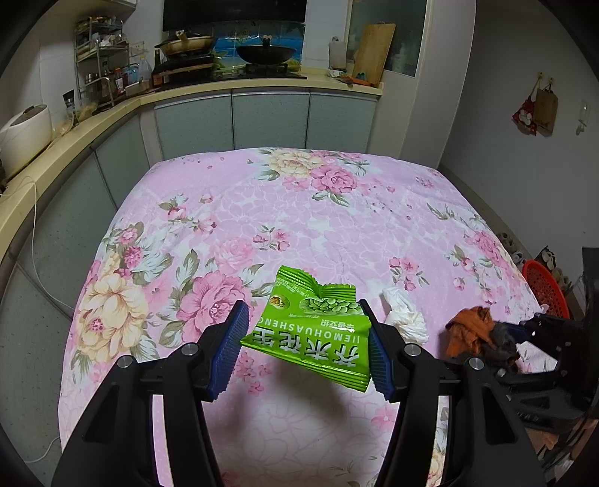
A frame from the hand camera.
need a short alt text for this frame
Gripper holding a packet in a kitchen
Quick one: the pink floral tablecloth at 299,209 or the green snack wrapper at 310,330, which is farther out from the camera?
The pink floral tablecloth
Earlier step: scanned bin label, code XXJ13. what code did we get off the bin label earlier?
XXJ13
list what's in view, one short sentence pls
A green packet in a gripper, a floral cloth, crumpled white and brown items, a red basket, and a kitchen counter with pans and a cutting board.
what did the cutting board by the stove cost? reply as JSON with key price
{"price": "can't tell from the photo"}
